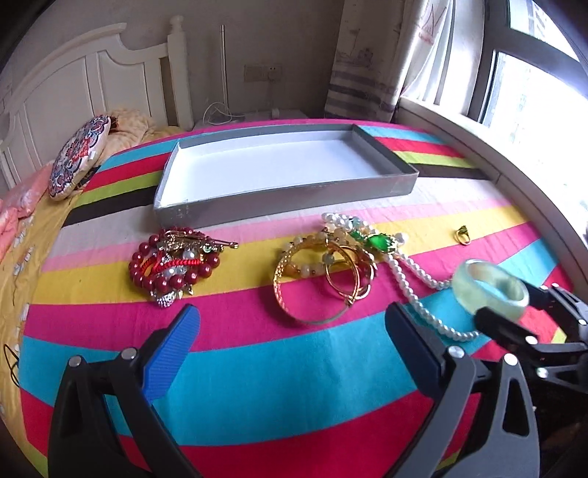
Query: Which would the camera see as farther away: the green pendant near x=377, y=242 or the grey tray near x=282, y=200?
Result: The grey tray is deeper.
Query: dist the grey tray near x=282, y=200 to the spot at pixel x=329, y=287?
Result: They're about 94 millimeters apart.
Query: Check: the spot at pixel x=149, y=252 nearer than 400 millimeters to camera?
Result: yes
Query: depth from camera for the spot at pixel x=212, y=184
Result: It's about 253 millimeters away.
